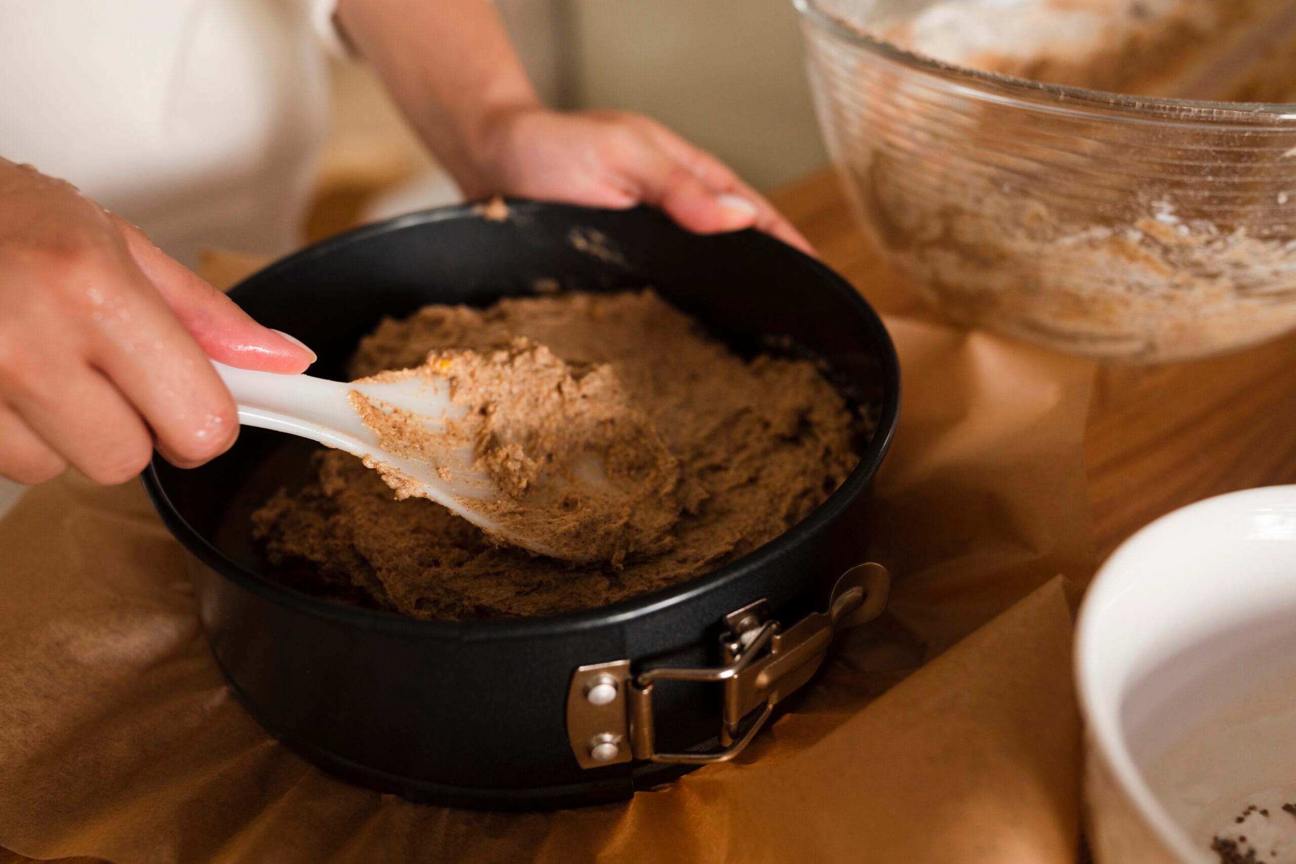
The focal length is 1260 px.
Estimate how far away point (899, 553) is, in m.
0.412
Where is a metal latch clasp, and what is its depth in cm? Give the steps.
Location: (740, 675)
Opposite edges: (572, 745), (885, 600)
Apparent size = √((885 - 572)² + (745 - 600)²) = 345 px
Actual size ≈ 9.0 cm
Depth = focal length · actual size / apparent size = 1260 · 9.0 / 345 = 32.9 cm
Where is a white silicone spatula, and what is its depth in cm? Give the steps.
Location: (359, 441)
Opposite edges: (214, 363), (554, 552)
Apparent size = √((554 - 214)² + (552 - 363)²) = 389 px
Actual size ≈ 11.5 cm
Depth = focal length · actual size / apparent size = 1260 · 11.5 / 389 = 37.2 cm
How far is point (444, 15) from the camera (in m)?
0.533
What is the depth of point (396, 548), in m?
0.382
